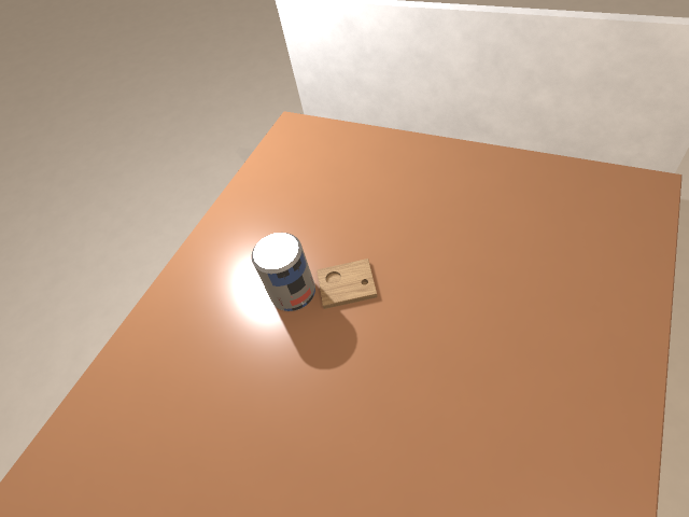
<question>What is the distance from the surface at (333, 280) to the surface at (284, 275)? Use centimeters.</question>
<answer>11.6</answer>
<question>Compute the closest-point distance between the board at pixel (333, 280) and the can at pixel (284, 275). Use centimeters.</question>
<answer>0.7</answer>
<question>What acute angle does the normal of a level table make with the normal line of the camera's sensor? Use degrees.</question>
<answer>38</answer>
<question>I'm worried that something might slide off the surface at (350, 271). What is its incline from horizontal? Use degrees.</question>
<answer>0</answer>
